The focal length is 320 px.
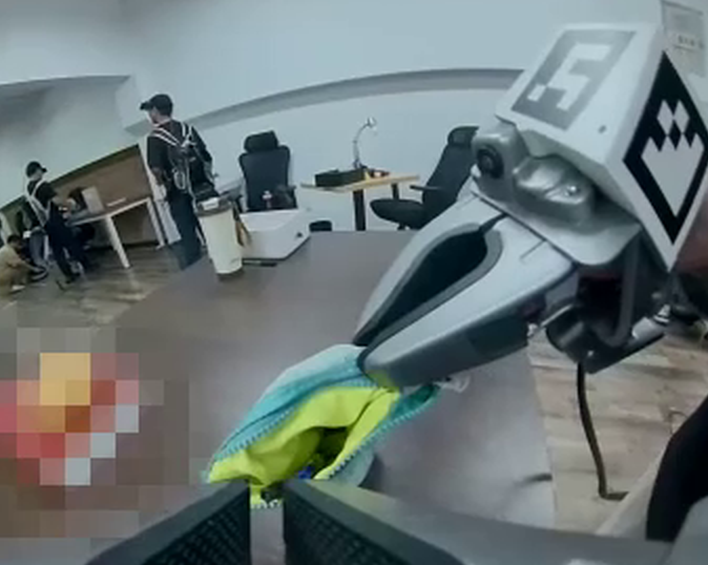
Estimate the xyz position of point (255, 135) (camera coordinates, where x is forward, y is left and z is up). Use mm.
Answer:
(2961, 912, 1493)

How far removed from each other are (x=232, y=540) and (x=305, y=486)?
0.029 m

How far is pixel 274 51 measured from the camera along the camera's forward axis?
257.7cm

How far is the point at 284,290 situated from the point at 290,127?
2.796 m

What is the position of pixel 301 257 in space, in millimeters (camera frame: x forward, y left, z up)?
(829, 135, 68)

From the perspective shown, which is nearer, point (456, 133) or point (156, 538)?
point (156, 538)

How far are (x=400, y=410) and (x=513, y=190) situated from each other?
0.404 ft

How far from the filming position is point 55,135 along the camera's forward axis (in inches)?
121.41

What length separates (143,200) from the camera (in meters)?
3.496

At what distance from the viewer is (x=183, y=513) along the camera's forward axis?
6.0cm

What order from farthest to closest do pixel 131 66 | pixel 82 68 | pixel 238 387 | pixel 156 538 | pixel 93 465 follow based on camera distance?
pixel 131 66, pixel 82 68, pixel 238 387, pixel 93 465, pixel 156 538

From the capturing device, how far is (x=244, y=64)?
2653 mm

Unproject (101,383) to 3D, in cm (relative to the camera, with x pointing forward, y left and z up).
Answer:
(32.3, 33.5, -13.1)

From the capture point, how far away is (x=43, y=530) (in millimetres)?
164

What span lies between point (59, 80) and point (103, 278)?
2.265 meters

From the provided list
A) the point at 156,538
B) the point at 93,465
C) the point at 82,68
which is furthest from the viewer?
the point at 82,68

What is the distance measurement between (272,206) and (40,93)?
3.888 metres

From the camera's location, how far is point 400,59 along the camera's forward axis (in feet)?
8.244

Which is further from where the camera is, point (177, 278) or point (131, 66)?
point (131, 66)

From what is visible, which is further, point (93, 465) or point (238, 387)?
point (238, 387)

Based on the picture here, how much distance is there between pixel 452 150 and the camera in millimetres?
2541

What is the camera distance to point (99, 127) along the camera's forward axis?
3038mm

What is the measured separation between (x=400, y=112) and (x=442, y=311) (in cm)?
303.9
